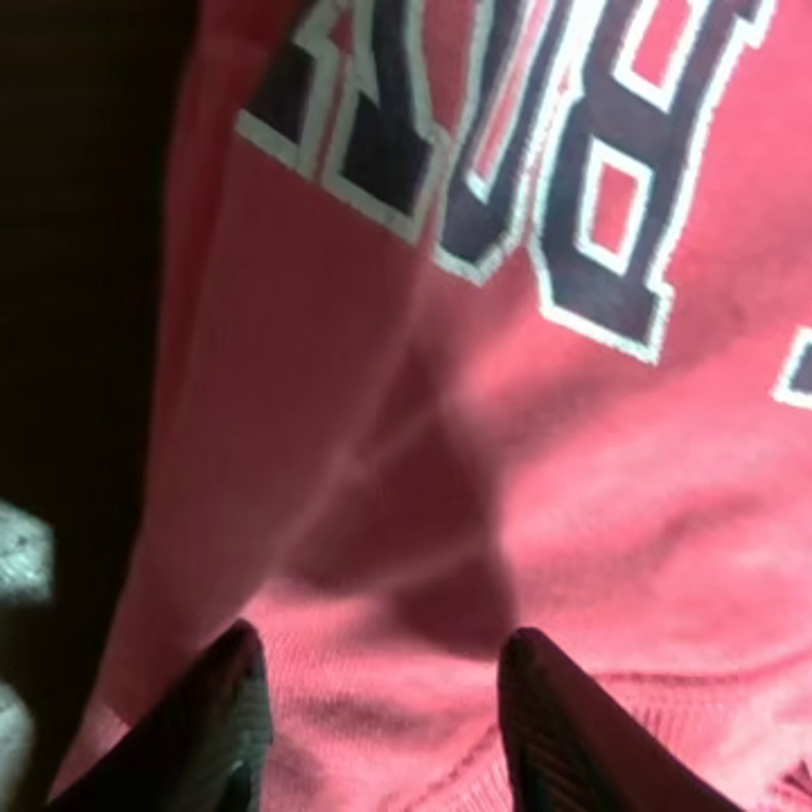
State the gripper-frame displacement from the fingertips to the T-shirt located at (619, 380).
The move that takes the tool tip to the T-shirt located at (619, 380), in its own frame, is 4.0 centimeters right, 2.2 centimeters up and 4.1 centimeters forward.
